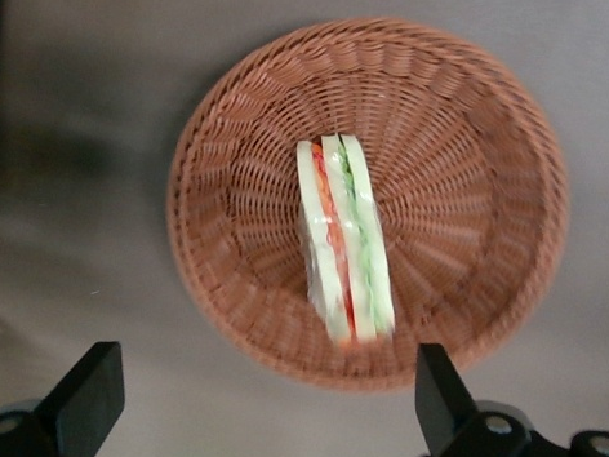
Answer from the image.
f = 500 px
> how far ahead of the gripper tips is the basket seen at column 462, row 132 along its axis
(Unit: cm)
23.7cm
> Relative to my fingertips, how far to the side is the sandwich? (Unit: cm)
right: 3.3cm
> Is the gripper more to the left than the basket is?
yes
> how much up/down does the arm need to go, in the gripper frame, to face the basket straight on
(Unit: cm)
up: 5.9cm
> Would the sandwich remain out ahead of the end effector after it moves 10cm forward?
yes
